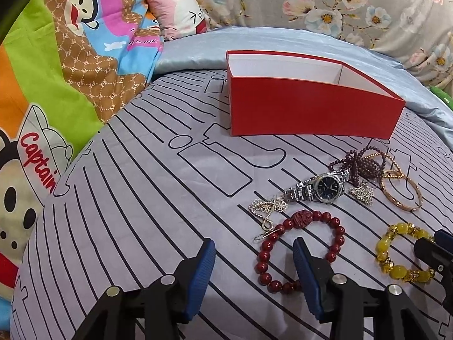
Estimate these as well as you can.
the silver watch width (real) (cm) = 2.2
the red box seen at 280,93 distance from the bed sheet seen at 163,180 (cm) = 13.5
